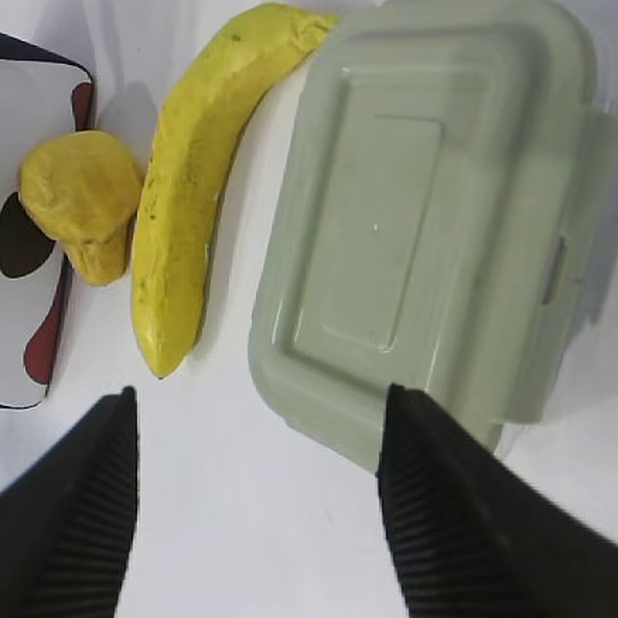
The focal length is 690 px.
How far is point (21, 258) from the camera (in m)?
0.44
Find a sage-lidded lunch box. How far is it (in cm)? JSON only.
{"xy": [453, 150], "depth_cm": 19.8}
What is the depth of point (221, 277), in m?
0.36
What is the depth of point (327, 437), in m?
0.23
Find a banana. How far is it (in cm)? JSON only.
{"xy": [262, 44], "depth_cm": 31.3}
